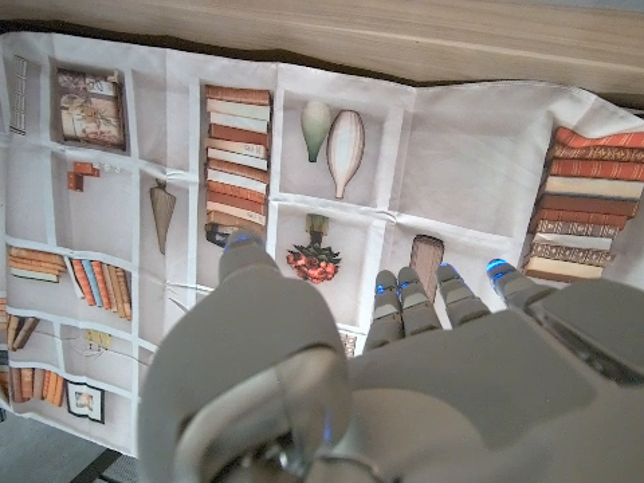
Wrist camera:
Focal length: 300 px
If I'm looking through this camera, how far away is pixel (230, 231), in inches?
22.4 in
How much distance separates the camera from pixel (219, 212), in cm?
57.1 cm
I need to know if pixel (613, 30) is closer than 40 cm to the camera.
yes
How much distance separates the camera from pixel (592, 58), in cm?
27.9 cm
